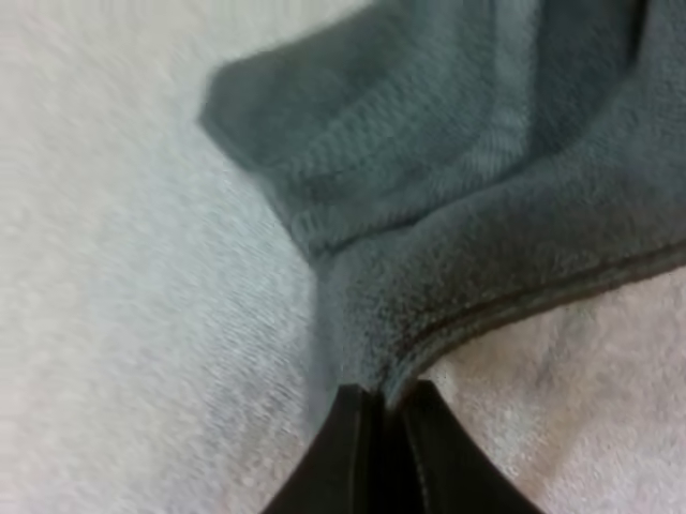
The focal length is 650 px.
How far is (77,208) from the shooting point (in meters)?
0.360

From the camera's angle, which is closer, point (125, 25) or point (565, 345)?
point (565, 345)

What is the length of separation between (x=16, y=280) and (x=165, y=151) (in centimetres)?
11.5

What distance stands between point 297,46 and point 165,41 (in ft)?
0.265

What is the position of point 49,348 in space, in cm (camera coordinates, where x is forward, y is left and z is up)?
(36.2, 16.8, -4.4)

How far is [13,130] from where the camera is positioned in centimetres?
37.3

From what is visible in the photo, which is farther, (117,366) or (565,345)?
(117,366)

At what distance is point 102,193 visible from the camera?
1.167ft

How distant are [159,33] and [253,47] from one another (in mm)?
55

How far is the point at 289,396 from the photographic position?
323mm

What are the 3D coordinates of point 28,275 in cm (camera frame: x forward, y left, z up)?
(36.7, 18.3, -0.4)

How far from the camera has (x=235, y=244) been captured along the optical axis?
0.334m

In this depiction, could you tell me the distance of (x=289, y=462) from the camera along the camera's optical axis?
322 millimetres

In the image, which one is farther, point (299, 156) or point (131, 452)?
point (131, 452)

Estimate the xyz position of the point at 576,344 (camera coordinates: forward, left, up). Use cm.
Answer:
(28.8, -9.6, -3.3)

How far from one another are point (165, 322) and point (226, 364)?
0.041 m

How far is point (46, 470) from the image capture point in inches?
14.16

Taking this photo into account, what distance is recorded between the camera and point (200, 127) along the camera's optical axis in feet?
1.118

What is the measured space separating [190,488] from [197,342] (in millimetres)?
75

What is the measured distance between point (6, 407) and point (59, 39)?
0.682ft

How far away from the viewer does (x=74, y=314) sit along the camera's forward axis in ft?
1.176
